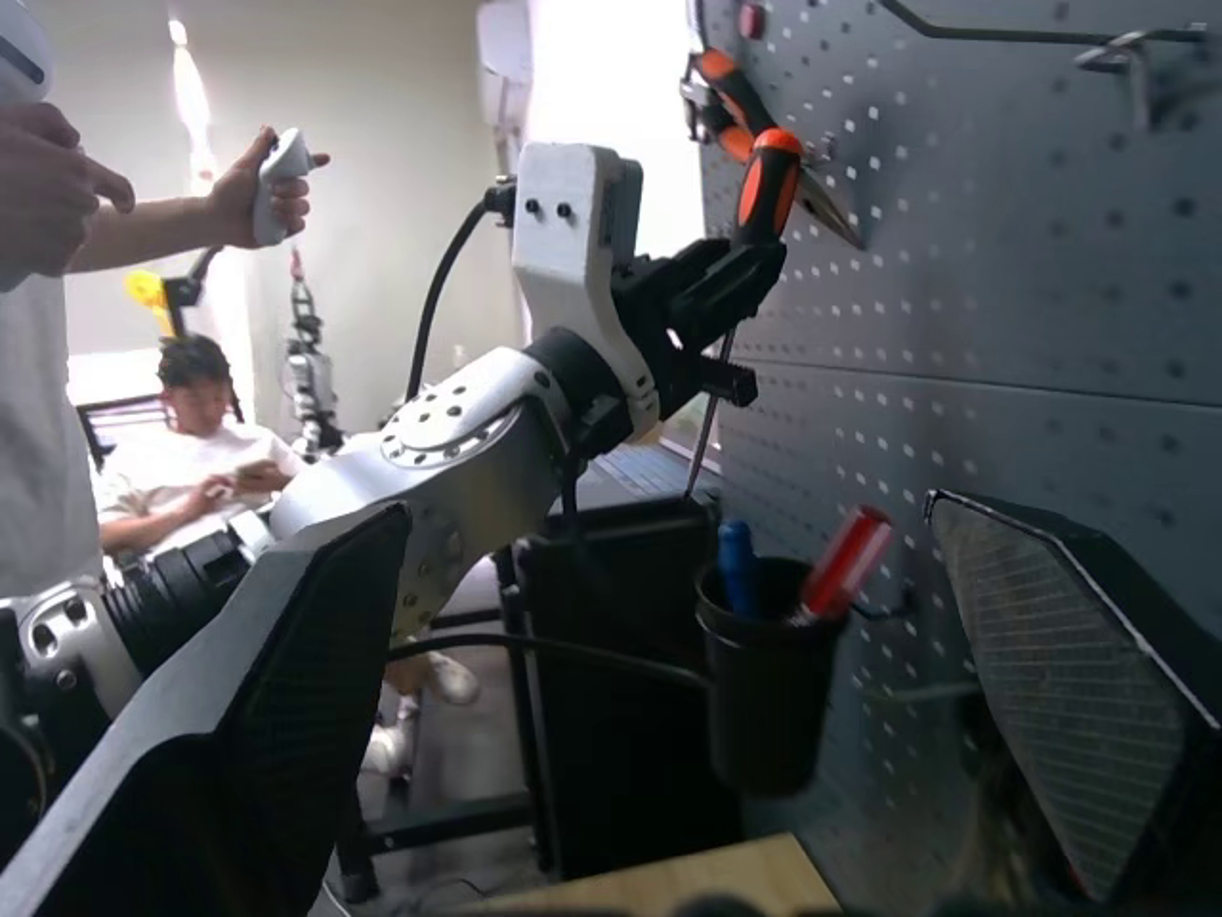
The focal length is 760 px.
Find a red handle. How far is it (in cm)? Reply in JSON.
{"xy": [774, 167], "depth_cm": 32.8}
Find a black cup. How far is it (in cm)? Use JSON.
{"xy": [757, 765], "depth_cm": 40.6}
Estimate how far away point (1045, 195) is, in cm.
26.9
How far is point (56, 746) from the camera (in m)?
0.225
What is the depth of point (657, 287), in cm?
29.0
